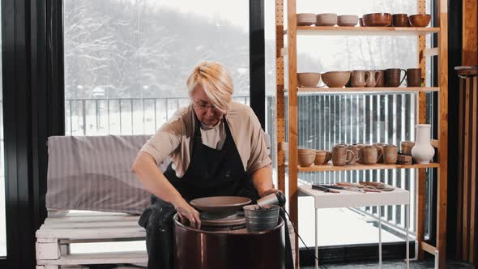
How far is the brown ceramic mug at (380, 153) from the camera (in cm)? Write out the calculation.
Opposite edges: (380, 142), (380, 163)
Physical span ≈ 11.4 cm
Apparent span = 163 - 142 = 21 px
Focal length ≈ 550 px
Distance = focal length × physical span / apparent span = 550 × 11.4 / 21 = 298.6 cm
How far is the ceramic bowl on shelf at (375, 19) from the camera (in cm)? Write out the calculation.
Opposite edges: (362, 19), (392, 19)
Physical span ≈ 15.9 cm
Apparent span = 392 - 362 = 30 px
Distance = focal length × physical span / apparent span = 550 × 15.9 / 30 = 291.5 cm
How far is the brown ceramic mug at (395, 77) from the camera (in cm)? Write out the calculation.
Opposite edges: (383, 76), (406, 76)
Physical span ≈ 12.0 cm
Apparent span = 406 - 383 = 23 px
Distance = focal length × physical span / apparent span = 550 × 12.0 / 23 = 287.0 cm
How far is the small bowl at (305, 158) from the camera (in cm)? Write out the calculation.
Opposite edges: (297, 157), (315, 157)
Physical span ≈ 9.1 cm
Apparent span = 315 - 297 = 18 px
Distance = focal length × physical span / apparent span = 550 × 9.1 / 18 = 278.1 cm
